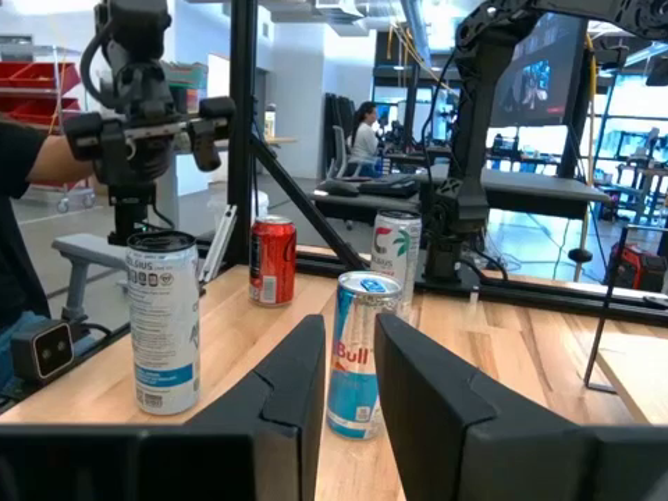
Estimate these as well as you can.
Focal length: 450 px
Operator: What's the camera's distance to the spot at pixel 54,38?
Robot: 3.58 m
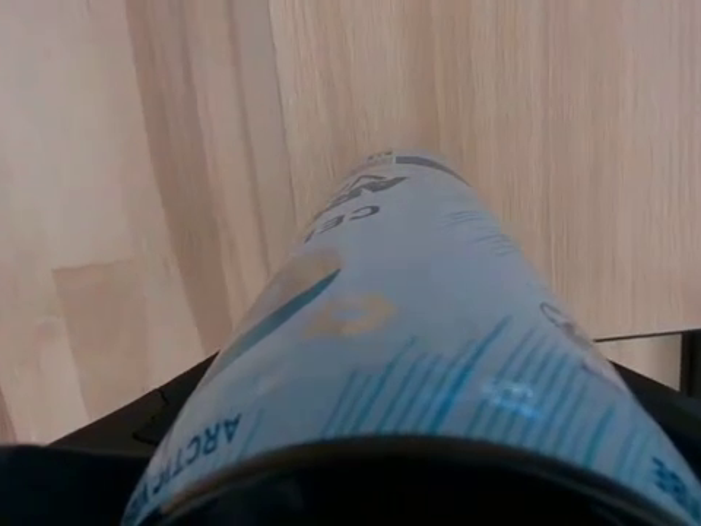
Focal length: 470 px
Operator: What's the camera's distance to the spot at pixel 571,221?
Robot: 0.20 m
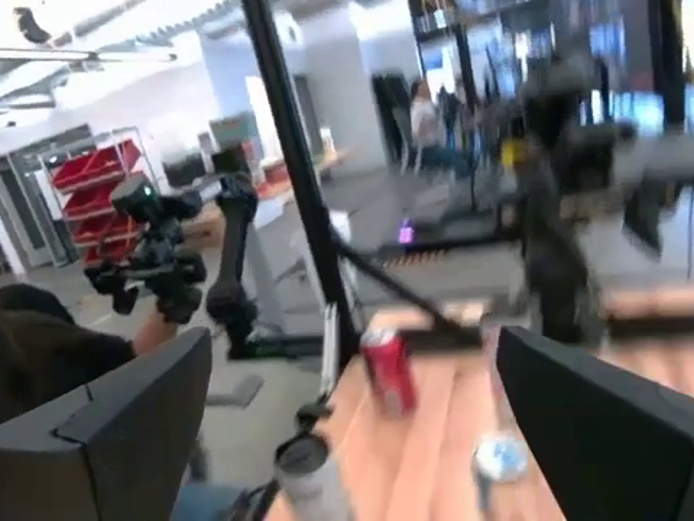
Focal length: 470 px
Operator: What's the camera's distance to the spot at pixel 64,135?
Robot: 4.01 m
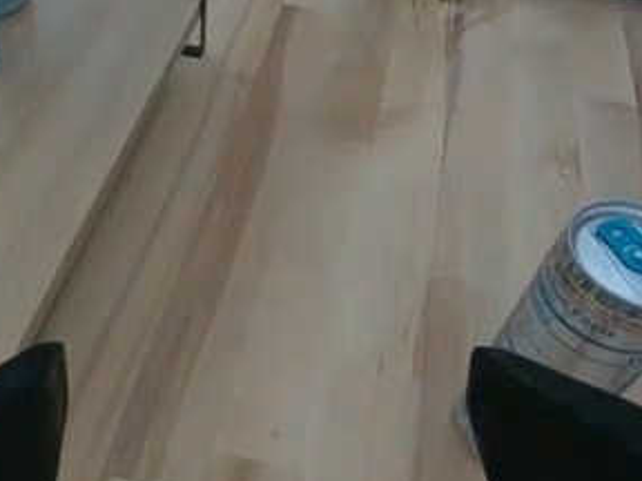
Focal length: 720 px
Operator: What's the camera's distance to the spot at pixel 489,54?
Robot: 0.60 m
